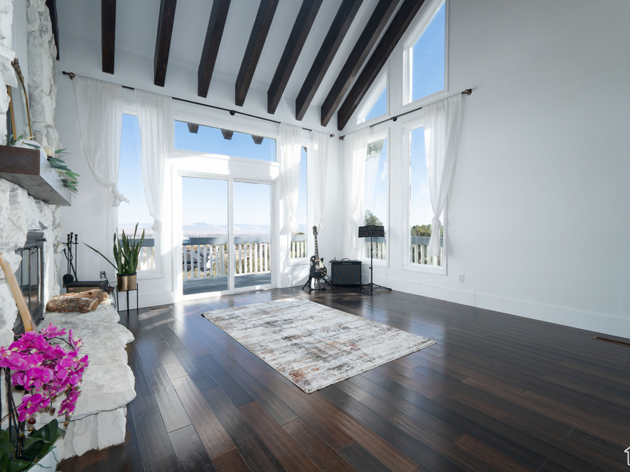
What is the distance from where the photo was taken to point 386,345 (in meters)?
2.86

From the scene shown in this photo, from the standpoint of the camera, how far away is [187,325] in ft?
11.2

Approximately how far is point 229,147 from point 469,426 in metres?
4.78

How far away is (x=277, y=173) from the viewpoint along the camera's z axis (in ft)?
18.3

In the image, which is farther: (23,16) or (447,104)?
(447,104)

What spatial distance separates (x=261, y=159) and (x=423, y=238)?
3068 millimetres

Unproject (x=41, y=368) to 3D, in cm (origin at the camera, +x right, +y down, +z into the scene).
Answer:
(-99, 48, 106)

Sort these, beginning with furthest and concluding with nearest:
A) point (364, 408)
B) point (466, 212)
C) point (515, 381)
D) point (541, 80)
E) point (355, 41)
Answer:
point (355, 41) → point (466, 212) → point (541, 80) → point (515, 381) → point (364, 408)

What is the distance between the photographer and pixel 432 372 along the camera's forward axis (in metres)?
2.37

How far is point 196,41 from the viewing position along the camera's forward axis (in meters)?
4.37

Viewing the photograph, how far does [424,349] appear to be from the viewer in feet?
9.20

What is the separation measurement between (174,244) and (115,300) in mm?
1060

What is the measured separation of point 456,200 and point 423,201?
1.85 ft

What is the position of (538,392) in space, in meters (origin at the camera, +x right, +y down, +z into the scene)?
(1.47, 1.04, 2.10)

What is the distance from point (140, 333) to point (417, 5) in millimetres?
5909

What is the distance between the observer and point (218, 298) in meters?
4.71

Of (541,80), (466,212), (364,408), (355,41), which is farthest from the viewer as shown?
(355,41)

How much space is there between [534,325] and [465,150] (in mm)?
2416

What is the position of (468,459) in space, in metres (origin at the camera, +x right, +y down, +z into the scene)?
(0.73, 1.06, 1.50)

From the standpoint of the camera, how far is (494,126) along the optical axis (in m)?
4.14

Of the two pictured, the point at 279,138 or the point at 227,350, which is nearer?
the point at 227,350

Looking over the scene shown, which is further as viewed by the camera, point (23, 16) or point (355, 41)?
point (355, 41)

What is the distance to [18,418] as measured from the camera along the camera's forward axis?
3.44 ft
